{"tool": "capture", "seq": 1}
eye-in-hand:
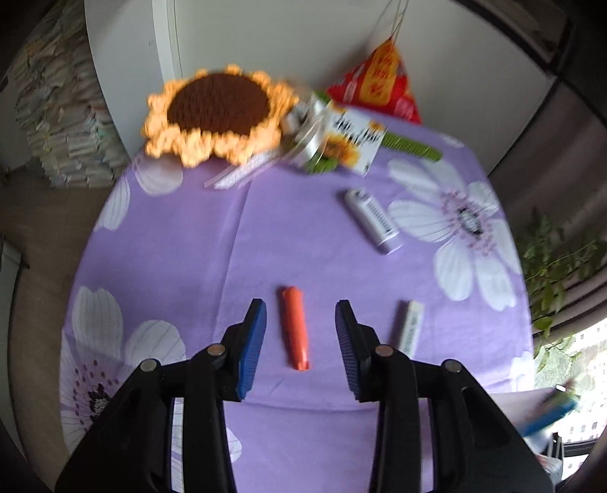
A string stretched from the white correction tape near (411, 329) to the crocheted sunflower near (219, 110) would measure 11 inches.
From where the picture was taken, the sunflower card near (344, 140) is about 10 inches away.
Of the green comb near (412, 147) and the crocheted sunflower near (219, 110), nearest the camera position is the crocheted sunflower.
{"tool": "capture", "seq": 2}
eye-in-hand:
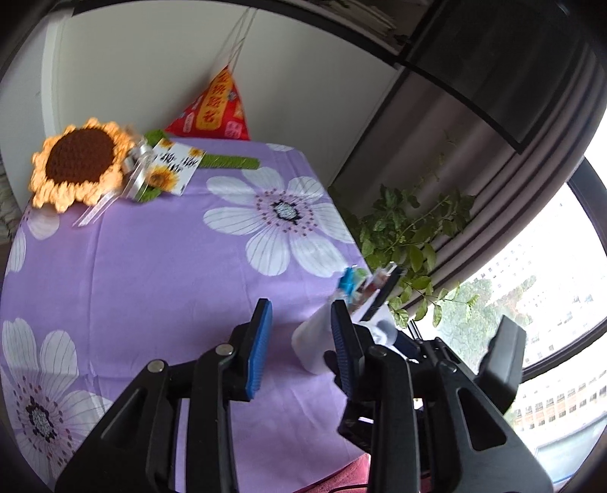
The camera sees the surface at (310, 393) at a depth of 9 inches.
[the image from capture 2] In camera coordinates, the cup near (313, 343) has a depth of 8 inches.
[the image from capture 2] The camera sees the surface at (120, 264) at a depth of 8 inches.
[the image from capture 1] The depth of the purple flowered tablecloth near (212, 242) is 8 inches.
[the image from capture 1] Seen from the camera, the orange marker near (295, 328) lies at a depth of 7 inches.
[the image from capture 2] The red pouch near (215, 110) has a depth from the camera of 17 inches.
